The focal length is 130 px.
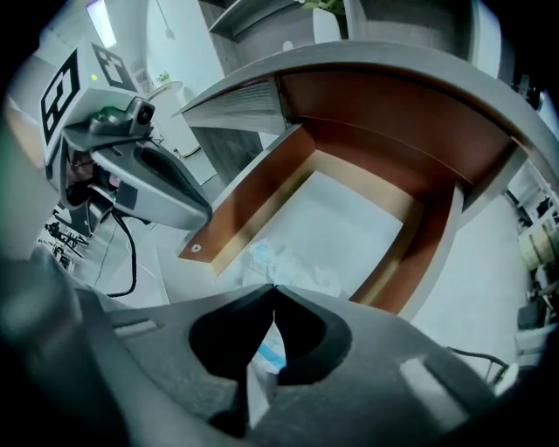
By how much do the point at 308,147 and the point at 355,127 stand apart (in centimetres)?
7.1

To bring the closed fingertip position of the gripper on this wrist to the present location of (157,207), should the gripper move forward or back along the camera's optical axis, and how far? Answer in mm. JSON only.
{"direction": "back", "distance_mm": 32}

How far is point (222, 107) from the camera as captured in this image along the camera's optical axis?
0.649 ft

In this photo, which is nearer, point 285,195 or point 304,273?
point 304,273

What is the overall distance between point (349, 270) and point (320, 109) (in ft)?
0.53

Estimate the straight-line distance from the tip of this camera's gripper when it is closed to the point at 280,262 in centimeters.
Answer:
2.6

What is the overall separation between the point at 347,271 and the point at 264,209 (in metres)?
0.12

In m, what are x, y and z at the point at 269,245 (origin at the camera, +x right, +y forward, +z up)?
(-0.008, 0.134, -0.024)

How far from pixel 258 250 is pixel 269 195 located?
0.08 meters

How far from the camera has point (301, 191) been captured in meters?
0.15

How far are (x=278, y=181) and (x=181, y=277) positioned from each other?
6.44 inches

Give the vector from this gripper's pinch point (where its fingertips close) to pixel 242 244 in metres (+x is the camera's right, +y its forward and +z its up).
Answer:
(-0.039, 0.062, 0.023)

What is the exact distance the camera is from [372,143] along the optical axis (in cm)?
11.0

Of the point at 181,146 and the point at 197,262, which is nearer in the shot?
the point at 197,262

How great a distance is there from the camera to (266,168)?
14.7cm

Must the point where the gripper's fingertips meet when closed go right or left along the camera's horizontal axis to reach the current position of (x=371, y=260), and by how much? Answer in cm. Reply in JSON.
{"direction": "right", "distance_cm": 9.3}

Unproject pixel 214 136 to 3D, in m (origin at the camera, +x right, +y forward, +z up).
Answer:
(-0.319, 0.562, 0.433)

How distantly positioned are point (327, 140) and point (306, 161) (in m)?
0.04

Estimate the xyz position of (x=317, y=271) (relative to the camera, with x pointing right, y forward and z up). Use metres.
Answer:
(0.040, 0.124, -0.050)

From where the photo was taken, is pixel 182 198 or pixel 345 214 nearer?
pixel 182 198

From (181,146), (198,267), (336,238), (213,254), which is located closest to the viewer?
(336,238)

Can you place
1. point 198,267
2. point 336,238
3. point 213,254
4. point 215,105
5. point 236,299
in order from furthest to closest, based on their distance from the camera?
point 215,105 > point 213,254 > point 198,267 > point 336,238 > point 236,299

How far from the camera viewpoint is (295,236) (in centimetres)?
13.7

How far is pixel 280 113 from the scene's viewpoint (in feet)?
0.42

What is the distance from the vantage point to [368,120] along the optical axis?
8.4cm

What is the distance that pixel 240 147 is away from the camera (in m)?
0.70

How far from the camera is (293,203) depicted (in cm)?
15.2
